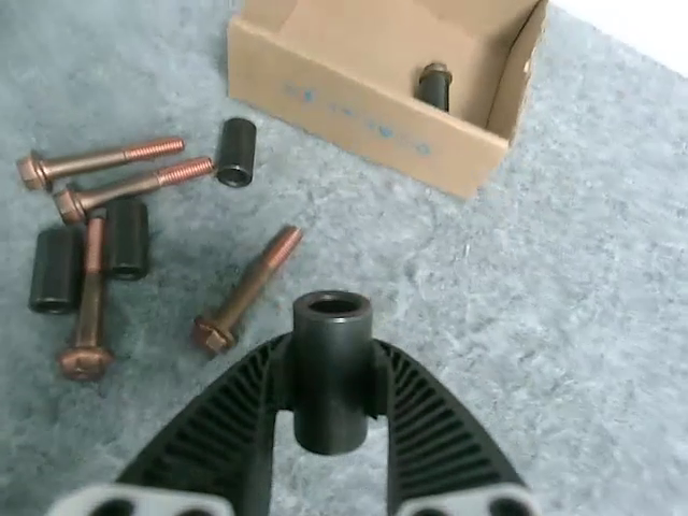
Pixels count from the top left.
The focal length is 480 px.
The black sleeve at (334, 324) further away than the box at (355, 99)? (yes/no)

No

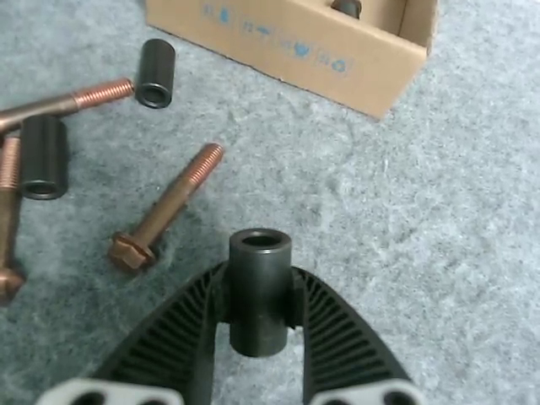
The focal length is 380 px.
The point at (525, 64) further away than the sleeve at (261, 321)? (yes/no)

Yes

